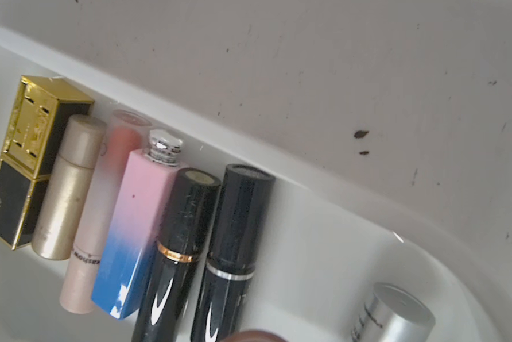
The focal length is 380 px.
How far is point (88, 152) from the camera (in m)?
0.178
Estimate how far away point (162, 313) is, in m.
0.170
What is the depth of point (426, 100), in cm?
14.4
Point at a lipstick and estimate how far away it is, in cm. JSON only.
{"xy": [183, 233], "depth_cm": 16.1}
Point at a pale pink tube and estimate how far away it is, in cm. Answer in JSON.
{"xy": [125, 135], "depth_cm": 17.1}
